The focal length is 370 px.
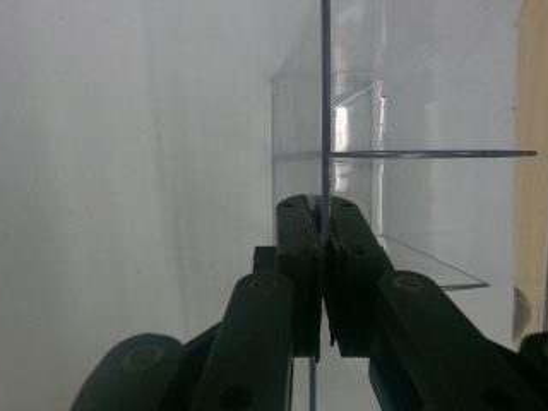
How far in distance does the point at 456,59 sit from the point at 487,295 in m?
0.144

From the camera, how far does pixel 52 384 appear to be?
0.165m

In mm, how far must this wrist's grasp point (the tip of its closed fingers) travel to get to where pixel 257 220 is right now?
73

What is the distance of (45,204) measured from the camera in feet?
0.514

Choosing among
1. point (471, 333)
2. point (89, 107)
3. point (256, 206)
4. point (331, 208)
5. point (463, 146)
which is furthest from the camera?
point (463, 146)

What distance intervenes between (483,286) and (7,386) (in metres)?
0.255

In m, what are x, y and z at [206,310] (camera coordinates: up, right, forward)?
(-0.051, -0.033, 0.181)

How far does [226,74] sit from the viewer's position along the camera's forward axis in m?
0.172

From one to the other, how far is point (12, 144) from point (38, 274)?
5.5 cm

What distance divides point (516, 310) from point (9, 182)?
0.291m

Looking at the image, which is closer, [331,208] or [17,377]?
[331,208]

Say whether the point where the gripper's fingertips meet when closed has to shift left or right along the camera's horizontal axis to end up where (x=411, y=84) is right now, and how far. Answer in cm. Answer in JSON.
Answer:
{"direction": "right", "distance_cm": 6.4}

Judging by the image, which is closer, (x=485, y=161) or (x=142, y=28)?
(x=142, y=28)

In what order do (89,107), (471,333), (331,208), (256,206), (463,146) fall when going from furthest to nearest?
(463,146), (256,206), (89,107), (331,208), (471,333)

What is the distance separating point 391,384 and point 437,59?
0.625 feet

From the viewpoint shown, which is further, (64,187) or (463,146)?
(463,146)

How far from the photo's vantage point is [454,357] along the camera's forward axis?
0.054 meters

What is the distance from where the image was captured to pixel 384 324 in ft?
0.219

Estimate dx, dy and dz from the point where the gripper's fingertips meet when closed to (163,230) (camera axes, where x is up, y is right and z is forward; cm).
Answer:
(-0.5, -6.1, 5.9)

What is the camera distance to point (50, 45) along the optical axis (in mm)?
151

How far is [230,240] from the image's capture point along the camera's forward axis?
18.0 cm

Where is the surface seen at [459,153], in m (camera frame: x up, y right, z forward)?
(0.030, 0.106, 0.210)

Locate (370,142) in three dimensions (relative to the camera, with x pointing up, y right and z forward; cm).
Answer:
(3.3, 5.1, 19.6)

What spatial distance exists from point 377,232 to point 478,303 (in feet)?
0.289

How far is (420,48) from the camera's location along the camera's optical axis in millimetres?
199

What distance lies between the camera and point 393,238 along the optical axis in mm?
206

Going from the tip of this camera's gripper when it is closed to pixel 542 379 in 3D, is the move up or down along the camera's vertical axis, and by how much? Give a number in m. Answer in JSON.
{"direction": "down", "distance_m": 0.019}
